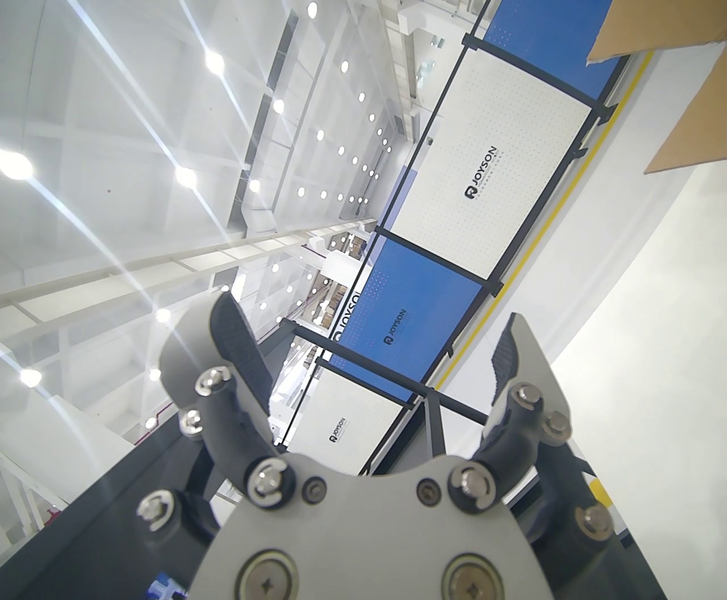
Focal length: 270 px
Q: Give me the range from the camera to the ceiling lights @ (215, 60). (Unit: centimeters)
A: 580.1 centimeters
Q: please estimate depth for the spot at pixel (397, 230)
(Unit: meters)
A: 2.270 meters
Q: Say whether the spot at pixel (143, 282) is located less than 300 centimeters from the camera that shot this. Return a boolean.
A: false
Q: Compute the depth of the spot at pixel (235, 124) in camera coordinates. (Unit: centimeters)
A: 730.9 centimeters
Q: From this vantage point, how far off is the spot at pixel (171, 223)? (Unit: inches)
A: 277.0 inches
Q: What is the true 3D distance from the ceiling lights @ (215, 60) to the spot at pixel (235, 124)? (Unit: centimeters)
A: 162.5 centimeters
